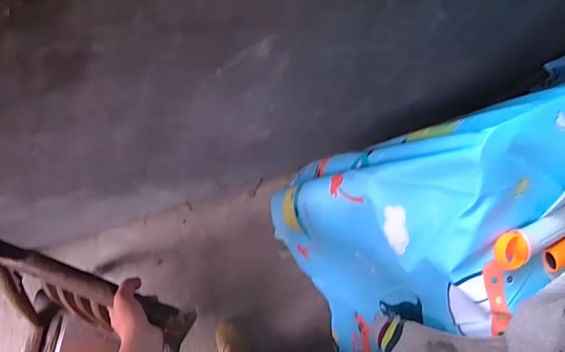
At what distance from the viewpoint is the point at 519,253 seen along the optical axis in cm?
34.0

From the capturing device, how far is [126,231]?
1.179m

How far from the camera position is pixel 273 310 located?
1182 mm

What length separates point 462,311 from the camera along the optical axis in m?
0.395

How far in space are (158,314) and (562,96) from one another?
0.555 metres

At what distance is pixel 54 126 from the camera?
36.1 cm

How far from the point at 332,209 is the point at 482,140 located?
30.6cm

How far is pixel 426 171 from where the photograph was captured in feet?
1.270

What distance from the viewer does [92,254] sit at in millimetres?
1134

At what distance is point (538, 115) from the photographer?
315 mm

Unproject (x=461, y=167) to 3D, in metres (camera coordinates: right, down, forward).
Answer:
(0.157, -0.008, 0.343)

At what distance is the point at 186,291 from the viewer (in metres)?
1.172

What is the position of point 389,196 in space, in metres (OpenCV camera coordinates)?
(0.116, 0.022, 0.445)

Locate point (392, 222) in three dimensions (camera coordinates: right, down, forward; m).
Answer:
(0.122, 0.050, 0.448)
